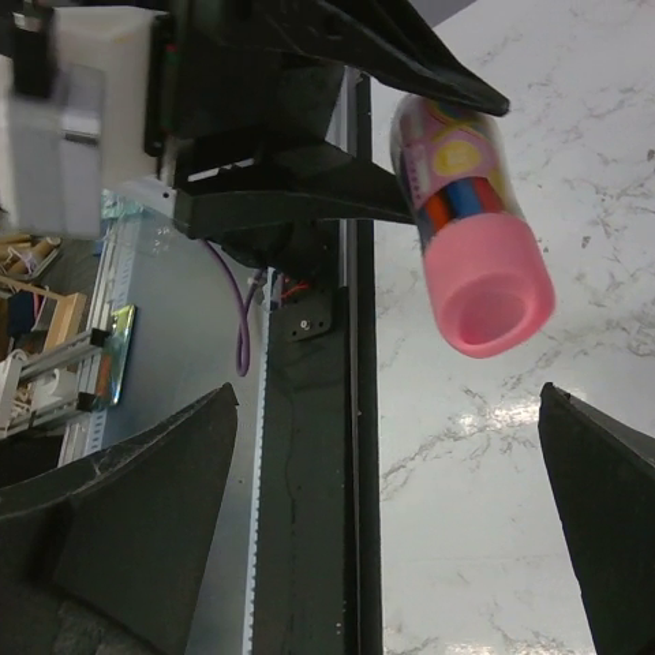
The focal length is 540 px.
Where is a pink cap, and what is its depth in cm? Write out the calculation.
Position in the image: (487, 280)
Edge pixels: (466, 218), (509, 349)
Size in pixels = sqrt((509 - 466)^2 + (349 - 218)^2) = 138 px
True size ≈ 4.8 cm
Depth = focal length * true size / size in pixels = 540 * 4.8 / 138 = 18.8 cm
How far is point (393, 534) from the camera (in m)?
0.461
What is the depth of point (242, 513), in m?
0.573
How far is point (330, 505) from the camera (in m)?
0.504
